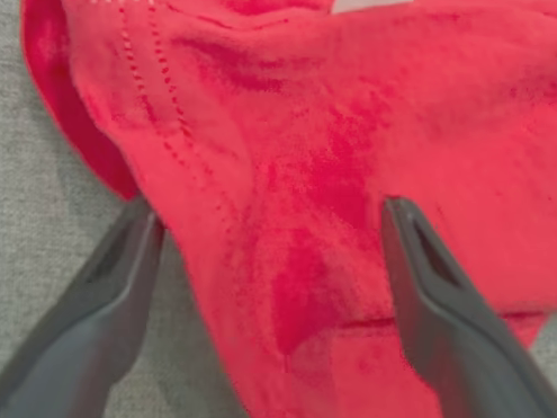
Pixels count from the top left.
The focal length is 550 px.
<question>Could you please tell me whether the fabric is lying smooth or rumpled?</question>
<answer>Rumpled, with folds</answer>
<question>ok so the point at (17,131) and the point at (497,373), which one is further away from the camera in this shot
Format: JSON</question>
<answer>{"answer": "point at (17,131)"}</answer>
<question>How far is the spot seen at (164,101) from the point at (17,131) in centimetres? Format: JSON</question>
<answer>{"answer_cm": 4.5}</answer>
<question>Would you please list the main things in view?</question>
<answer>Red cloth, grey textured surface, two gripper fingers</answer>
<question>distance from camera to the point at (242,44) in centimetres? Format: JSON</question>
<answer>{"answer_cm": 11.4}</answer>
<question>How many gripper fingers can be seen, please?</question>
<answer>Two</answer>
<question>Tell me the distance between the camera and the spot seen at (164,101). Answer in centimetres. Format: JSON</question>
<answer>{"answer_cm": 10.7}</answer>
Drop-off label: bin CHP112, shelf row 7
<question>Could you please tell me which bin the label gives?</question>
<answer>CHP112</answer>
